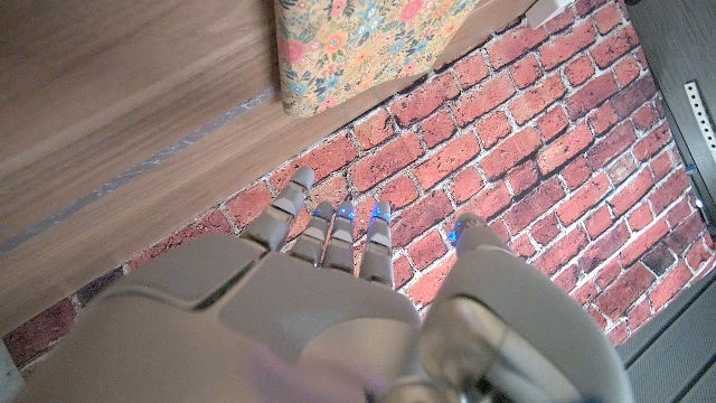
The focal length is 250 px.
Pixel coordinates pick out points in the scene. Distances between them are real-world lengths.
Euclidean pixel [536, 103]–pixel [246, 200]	28.5 in
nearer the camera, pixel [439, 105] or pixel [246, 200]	Pixel [246, 200]
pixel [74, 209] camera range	9.3 in
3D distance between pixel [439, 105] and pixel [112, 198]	23.1 in
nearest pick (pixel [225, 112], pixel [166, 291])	Pixel [166, 291]
